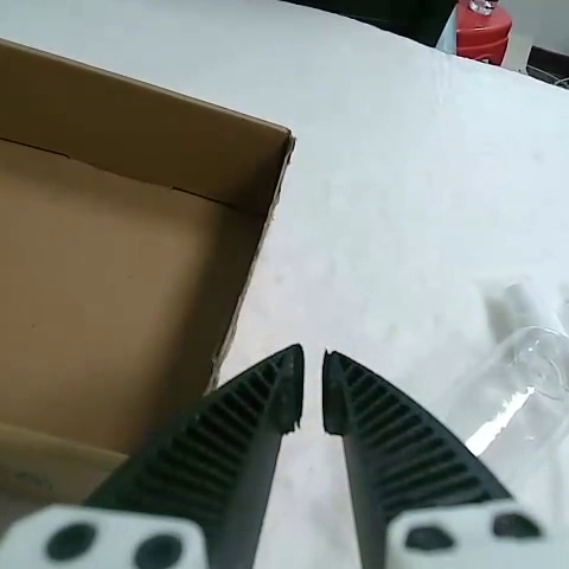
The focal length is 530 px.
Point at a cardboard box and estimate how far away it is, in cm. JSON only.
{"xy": [255, 125], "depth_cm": 23.2}
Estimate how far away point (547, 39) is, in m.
2.059
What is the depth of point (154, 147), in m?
0.247
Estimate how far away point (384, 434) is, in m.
0.105
